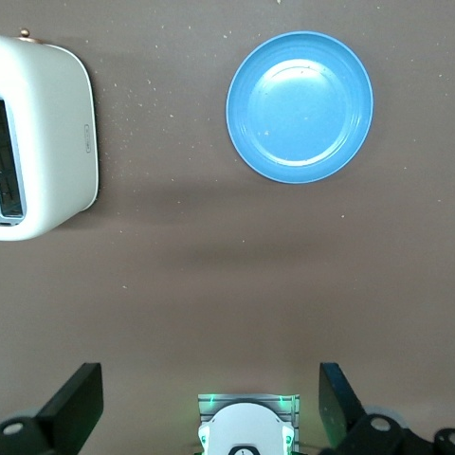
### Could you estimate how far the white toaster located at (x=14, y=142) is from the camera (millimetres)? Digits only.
387

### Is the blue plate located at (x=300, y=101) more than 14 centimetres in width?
Yes.

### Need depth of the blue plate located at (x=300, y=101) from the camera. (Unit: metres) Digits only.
0.510

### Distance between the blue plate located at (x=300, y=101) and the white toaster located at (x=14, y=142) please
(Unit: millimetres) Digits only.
359

